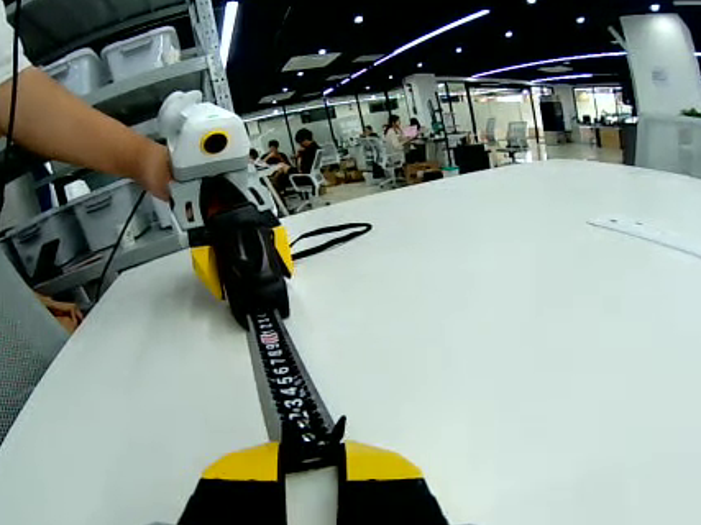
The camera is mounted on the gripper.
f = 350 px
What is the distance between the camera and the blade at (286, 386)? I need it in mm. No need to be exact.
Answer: About 149 millimeters from the camera.
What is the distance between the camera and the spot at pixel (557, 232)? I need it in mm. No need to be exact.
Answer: About 316 millimeters from the camera.
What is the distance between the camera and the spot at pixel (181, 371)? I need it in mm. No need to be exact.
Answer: About 198 millimeters from the camera.
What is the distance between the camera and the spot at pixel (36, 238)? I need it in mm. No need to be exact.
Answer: About 969 millimeters from the camera.
